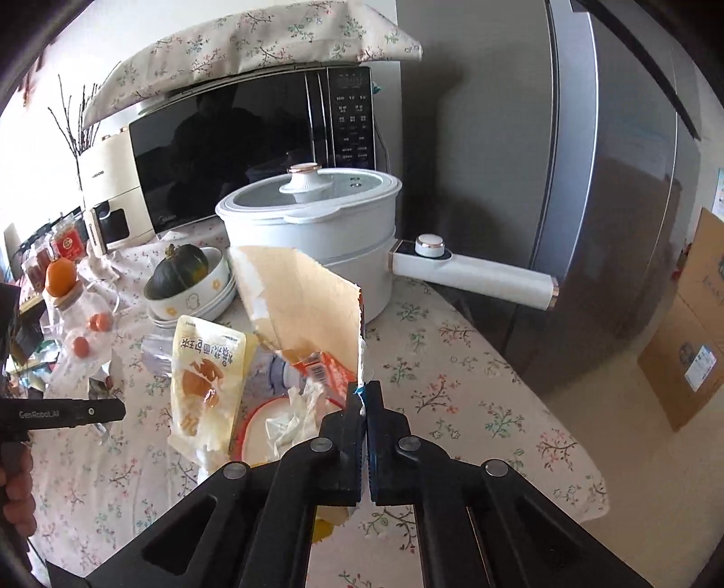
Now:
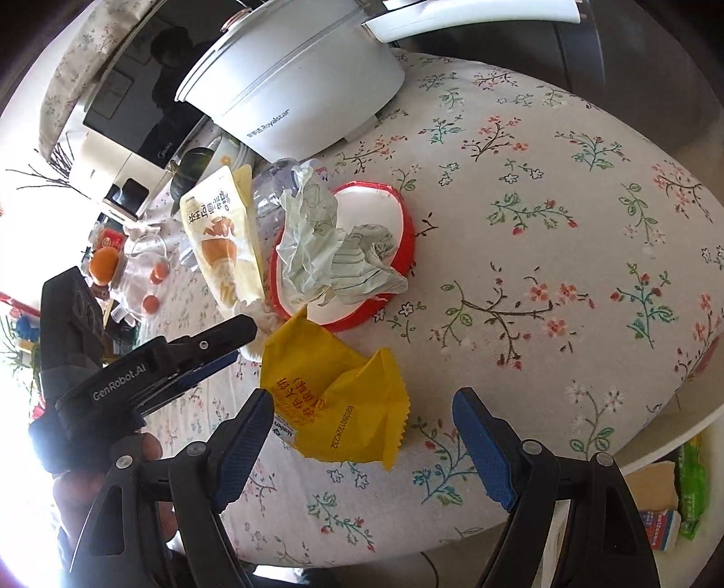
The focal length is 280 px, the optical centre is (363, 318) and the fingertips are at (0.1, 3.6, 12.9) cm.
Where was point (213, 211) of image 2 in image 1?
[208, 353]
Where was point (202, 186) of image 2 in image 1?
[208, 327]
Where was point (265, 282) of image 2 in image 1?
[233, 439]
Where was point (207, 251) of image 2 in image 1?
[187, 381]
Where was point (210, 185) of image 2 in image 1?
[217, 333]
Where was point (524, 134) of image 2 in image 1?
[458, 398]
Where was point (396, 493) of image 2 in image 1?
out of view
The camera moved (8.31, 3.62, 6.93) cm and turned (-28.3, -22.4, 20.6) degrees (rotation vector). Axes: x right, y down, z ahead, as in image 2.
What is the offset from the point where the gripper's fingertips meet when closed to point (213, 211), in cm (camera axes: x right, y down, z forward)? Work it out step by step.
Match in image 1: (208, 353)
Lens distortion: too large to triangulate
Estimated depth: about 21.1 cm
Right of the camera: about -13.5 cm
Down from the camera: about -9.5 cm
From the fingertips = (right, down, depth) - fingertips = (-13.5, -9.5, 21.1) - (0.1, 3.6, 12.9) = (-13.6, -13.1, 8.2) cm
Between the fingers? no
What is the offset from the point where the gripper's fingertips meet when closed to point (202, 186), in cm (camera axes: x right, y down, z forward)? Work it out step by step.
Match in image 1: (208, 327)
Lens distortion: too large to triangulate
Estimated depth: about 20.4 cm
Right of the camera: about -14.9 cm
Down from the camera: about -12.1 cm
From the fingertips = (right, down, depth) - fingertips = (-14.9, -12.1, 20.4) - (0.1, 3.6, 12.9) = (-15.0, -15.7, 7.5) cm
Between the fingers? no
